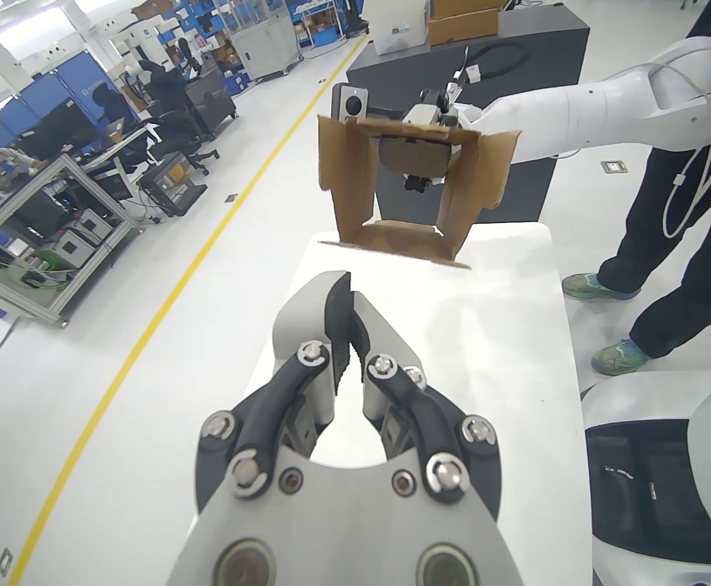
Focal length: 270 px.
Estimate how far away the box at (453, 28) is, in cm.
79.1
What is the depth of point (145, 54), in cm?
304.4
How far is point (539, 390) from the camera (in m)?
0.407
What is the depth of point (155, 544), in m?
1.039
